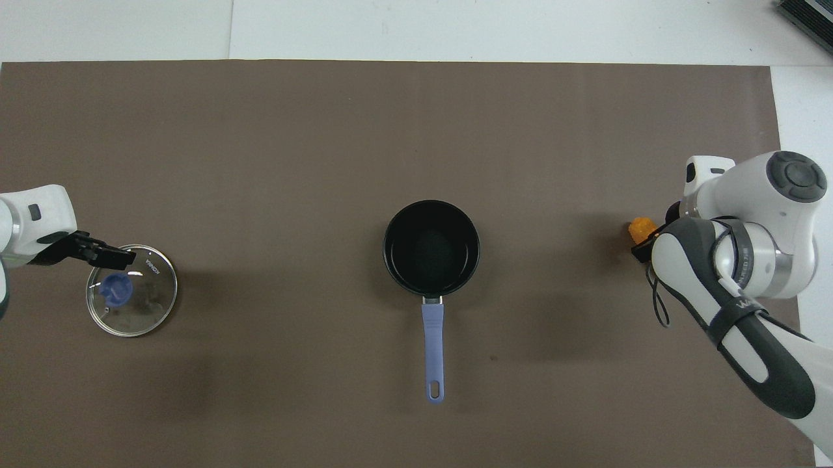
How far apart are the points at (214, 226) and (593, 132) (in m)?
0.783
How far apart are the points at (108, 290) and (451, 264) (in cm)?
63.0
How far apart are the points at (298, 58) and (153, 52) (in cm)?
30.6
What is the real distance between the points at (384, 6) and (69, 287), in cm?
84.5
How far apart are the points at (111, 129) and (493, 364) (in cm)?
89.4
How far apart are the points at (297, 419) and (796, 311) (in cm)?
97.2
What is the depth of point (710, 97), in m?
0.927
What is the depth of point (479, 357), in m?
0.851
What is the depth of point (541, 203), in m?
0.894
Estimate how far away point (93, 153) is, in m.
0.897
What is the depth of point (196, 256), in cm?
85.8
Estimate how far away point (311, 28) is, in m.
0.942
